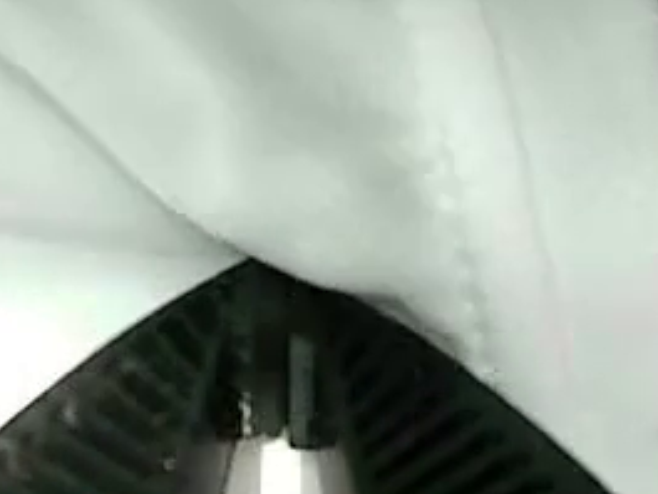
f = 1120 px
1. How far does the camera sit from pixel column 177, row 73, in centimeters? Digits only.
12.6
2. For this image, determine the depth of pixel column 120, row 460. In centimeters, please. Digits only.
10.1
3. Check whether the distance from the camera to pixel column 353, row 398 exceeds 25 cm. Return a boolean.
false
